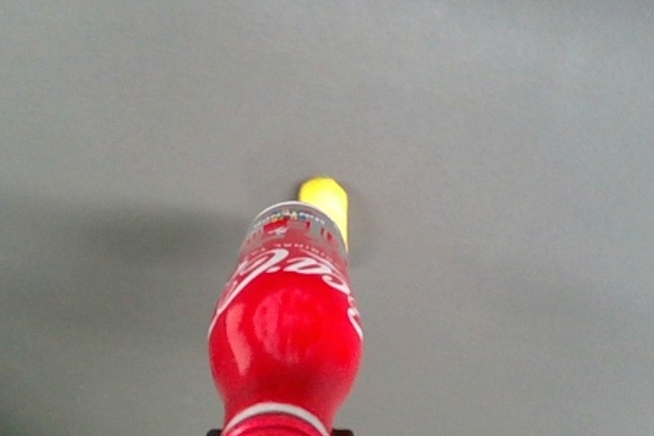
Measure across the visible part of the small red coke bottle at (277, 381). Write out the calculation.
Real size ≈ 4.1 cm
Endpoints: (214, 381), (354, 381)
Size in pixels = 354 - 214 = 140 px
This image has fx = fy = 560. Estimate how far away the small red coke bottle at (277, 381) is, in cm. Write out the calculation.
Distance = focal length × real size / size in pixels = 560 × 4.1 / 140 = 16.4 cm
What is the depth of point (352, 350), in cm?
16.9
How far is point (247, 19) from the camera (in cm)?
47.5
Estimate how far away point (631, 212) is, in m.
0.547
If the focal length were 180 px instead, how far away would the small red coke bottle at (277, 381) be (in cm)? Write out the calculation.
Distance = focal length × real size / size in pixels = 180 × 4.1 / 140 = 5.3 cm
